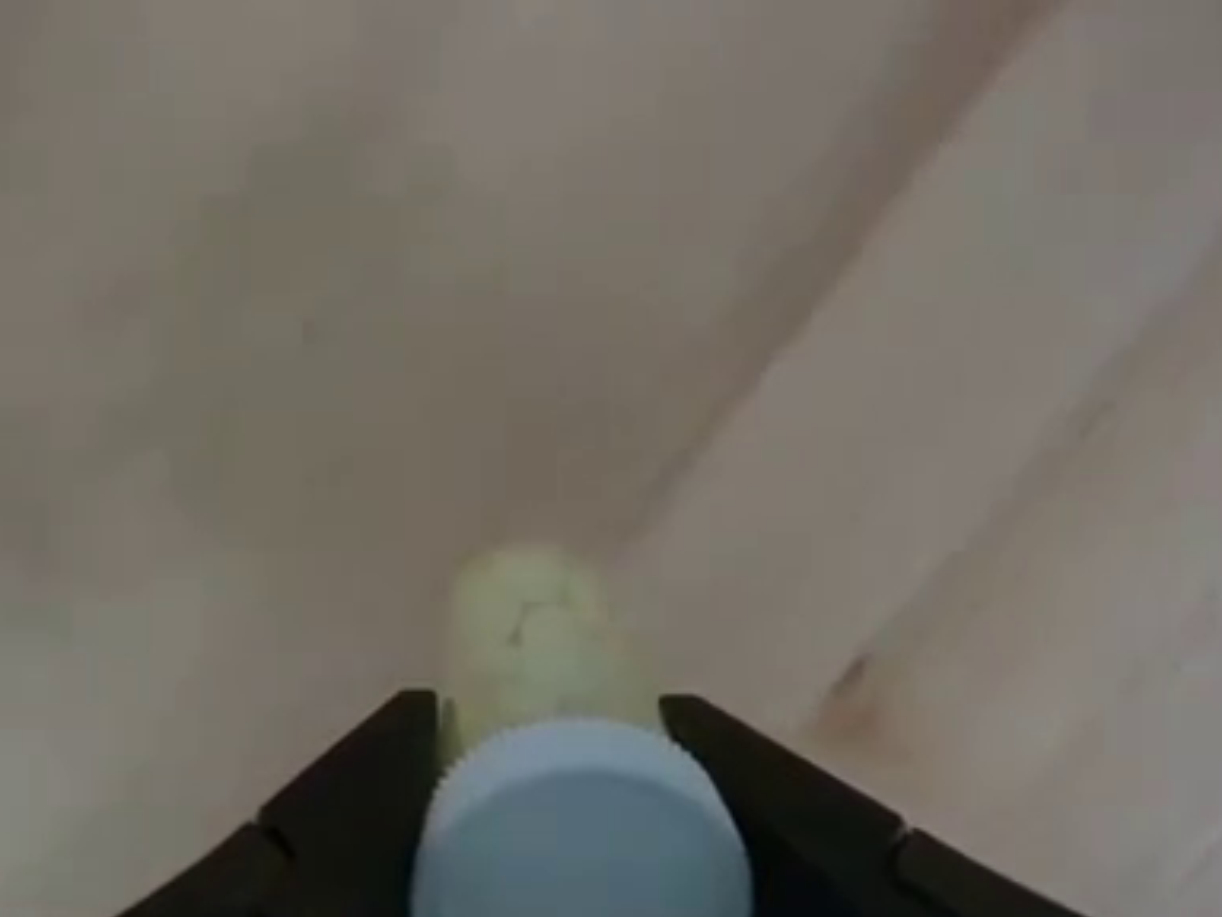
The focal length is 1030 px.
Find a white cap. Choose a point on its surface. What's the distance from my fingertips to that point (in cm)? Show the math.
Where the fingertips would meet: pixel (559, 751), depth ≈ 11.0 cm
White cap: pixel (577, 877), depth ≈ 7.6 cm
Forward = object depth − fingertip depth = 7.6 − 11.0 = -3.4 cm
Right of the fingertips ≈ -0.2 cm
Down from the fingertips ≈ 0.3 cm
Distance = √(forward² + right² + down²) = √((-3.4)² + (-0.2)² + 0.3²) = 3.4 cm
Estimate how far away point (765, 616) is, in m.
0.18
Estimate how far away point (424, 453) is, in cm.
15.6
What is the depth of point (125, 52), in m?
0.13
